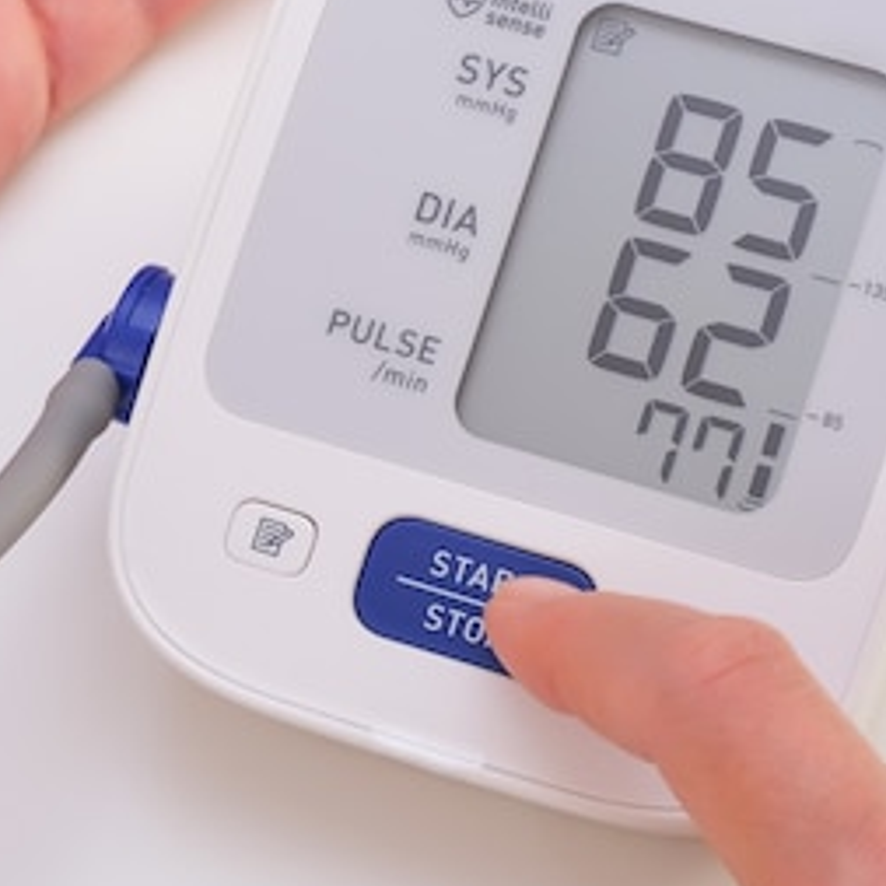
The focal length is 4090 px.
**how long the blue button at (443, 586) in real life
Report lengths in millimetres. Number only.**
29

